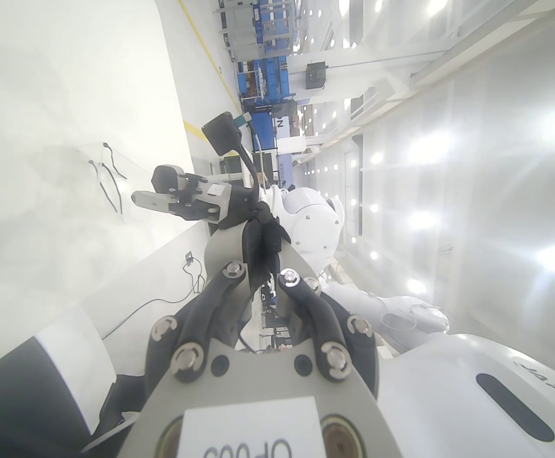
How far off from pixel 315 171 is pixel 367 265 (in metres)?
3.50

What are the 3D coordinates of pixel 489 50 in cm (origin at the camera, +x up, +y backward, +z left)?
(301.6, -328.9, -379.0)

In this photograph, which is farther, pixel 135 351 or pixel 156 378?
pixel 135 351

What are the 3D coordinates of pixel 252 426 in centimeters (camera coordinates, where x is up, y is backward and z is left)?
(-4.9, -4.8, 0.4)

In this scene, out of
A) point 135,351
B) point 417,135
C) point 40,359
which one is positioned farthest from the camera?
point 417,135

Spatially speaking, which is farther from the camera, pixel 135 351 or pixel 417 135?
pixel 417 135

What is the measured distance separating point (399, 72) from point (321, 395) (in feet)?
20.85

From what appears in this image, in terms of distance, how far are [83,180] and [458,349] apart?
62.9cm

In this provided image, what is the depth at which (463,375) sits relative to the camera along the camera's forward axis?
0.28 metres

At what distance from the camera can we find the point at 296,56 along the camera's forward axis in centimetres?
468.9

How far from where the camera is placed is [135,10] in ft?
1.32

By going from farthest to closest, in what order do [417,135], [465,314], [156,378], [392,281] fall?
[392,281]
[417,135]
[465,314]
[156,378]

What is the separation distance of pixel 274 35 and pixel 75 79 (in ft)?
18.68

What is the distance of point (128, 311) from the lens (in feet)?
3.71

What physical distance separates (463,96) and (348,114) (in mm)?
2691

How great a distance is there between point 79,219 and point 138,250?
11.0 cm

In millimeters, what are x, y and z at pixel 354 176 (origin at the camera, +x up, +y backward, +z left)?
(1666, -6284, -2846)

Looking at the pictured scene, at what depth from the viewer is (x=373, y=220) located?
560.6cm

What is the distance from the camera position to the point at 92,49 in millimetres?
295

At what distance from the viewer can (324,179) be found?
6.83 metres

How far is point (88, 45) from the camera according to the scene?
289mm

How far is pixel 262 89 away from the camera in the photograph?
5.15 metres
